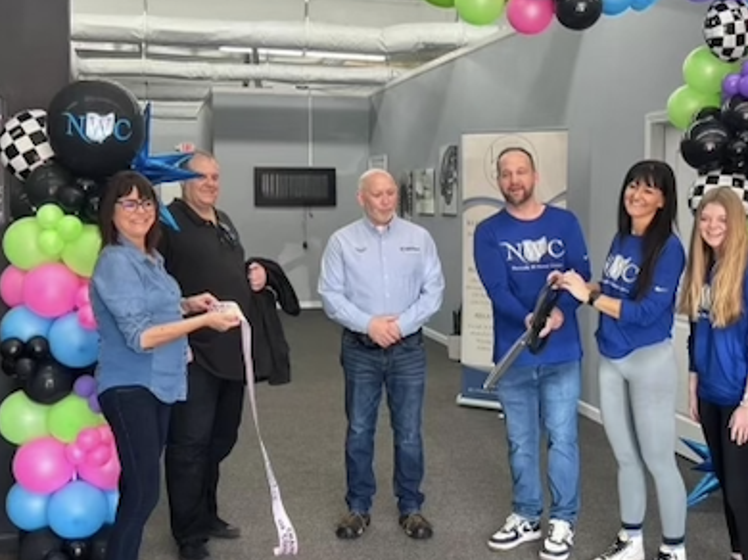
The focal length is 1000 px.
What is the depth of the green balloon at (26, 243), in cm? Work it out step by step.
Edge pixels: (23, 217), (23, 270)
Real size ≈ 18.7 cm
Apparent size = 270 − 217 = 53 px
Distance = focal length × real size / apparent size = 1000 × 18.7 / 53 = 352.8 cm
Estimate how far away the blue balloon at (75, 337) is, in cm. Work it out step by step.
Edge pixels: (73, 312), (73, 369)
Real size ≈ 20.4 cm
Apparent size = 369 − 312 = 57 px
Distance = focal length × real size / apparent size = 1000 × 20.4 / 57 = 357.9 cm
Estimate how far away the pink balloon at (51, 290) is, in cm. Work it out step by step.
Edge pixels: (21, 287), (79, 287)
Real size ≈ 20.6 cm
Apparent size = 79 − 21 = 58 px
Distance = focal length × real size / apparent size = 1000 × 20.6 / 58 = 355.2 cm
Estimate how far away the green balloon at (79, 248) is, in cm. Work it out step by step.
Edge pixels: (94, 224), (75, 273)
Real size ≈ 18.5 cm
Apparent size = √((94 − 75)² + (273 − 224)²) = 53 px
Distance = focal length × real size / apparent size = 1000 × 18.5 / 53 = 349.1 cm
